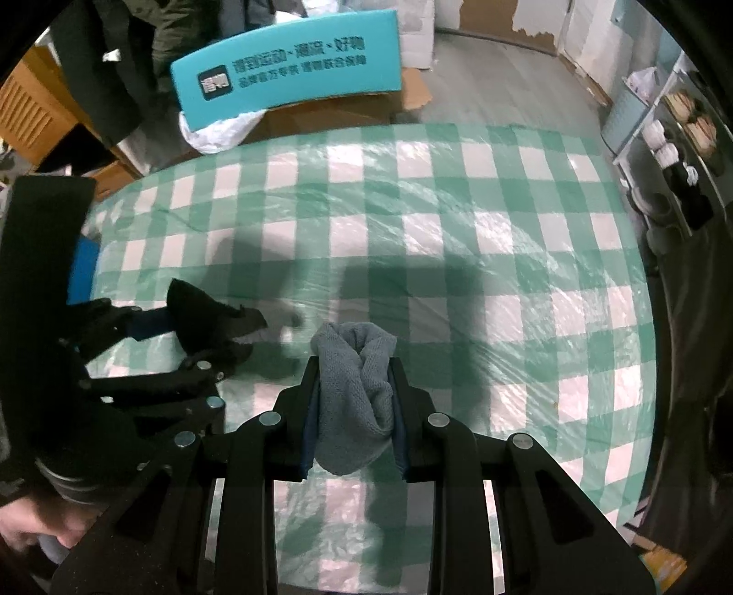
The green-and-white checked cloth at column 458, row 220 — depth in cm? Format: JSON

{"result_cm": 21.3}

Who's closer to the camera, the grey towel at column 355, row 403 or the crumpled white plastic bag at column 220, row 131? Format: JSON

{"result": "grey towel"}

What distance is the teal box at column 293, row 69 from the camera at in cm? Format: JSON

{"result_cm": 29.6}

Along the viewing direction, how far away is the spot at pixel column 589, row 280 in cm? Format: JSON

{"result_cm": 17.7}

Check the photo: how much farther is the spot at pixel column 454, row 232 than the spot at pixel column 471, row 392 in cm? Format: JSON

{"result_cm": 2.9}

